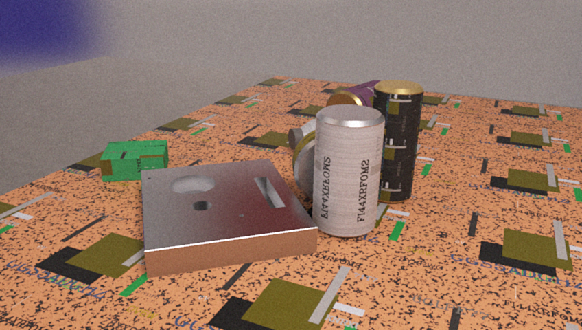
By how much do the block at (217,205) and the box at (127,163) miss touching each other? ~0.03 m
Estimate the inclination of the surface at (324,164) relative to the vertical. ~0 degrees
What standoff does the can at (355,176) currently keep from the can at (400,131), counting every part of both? ~0.03 m
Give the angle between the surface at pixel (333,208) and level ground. ~90 degrees
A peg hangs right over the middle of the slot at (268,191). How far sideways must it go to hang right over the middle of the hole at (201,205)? ~0.07 m
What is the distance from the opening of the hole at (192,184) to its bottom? ~0.02 m
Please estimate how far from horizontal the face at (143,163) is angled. ~90 degrees
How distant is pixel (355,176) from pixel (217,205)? ~0.14 m
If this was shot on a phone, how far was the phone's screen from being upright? ~22 degrees
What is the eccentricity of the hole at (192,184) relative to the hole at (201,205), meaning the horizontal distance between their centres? ~0.06 m
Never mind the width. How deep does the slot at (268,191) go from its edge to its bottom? ~0.02 m
